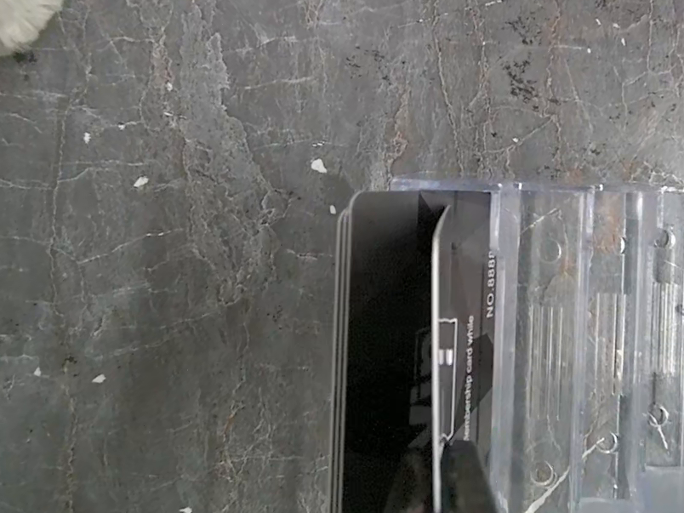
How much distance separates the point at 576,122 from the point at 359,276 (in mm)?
128

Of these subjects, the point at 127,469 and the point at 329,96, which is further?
the point at 127,469

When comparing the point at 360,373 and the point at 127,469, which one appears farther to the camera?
the point at 127,469

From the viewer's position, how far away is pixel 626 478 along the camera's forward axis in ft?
0.70

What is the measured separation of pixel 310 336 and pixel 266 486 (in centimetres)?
5.6

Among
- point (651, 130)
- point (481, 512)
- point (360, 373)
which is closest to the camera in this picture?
point (481, 512)

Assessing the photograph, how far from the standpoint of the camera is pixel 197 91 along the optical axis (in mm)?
227

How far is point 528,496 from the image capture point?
221 millimetres

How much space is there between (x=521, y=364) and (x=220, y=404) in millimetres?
116

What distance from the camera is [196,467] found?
0.25m

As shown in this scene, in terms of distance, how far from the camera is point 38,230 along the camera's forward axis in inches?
9.72

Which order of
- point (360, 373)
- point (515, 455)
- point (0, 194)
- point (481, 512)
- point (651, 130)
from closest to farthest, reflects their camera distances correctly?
point (481, 512), point (360, 373), point (651, 130), point (515, 455), point (0, 194)

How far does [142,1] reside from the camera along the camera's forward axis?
22.7 centimetres

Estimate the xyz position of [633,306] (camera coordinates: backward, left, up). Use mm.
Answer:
(-204, -110, -18)

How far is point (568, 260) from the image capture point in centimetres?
20.6

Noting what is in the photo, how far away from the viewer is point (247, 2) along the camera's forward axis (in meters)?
0.22

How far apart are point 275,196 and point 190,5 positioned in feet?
0.25

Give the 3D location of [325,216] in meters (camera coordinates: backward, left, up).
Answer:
(-0.223, 0.005, 0.016)

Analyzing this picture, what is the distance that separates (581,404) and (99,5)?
0.766 feet

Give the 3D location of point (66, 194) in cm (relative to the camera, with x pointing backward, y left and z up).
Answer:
(-24.3, 10.4, 2.5)

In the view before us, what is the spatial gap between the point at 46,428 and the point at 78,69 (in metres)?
0.13

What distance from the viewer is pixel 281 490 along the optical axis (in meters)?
0.24

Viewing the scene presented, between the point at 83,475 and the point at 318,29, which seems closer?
the point at 318,29
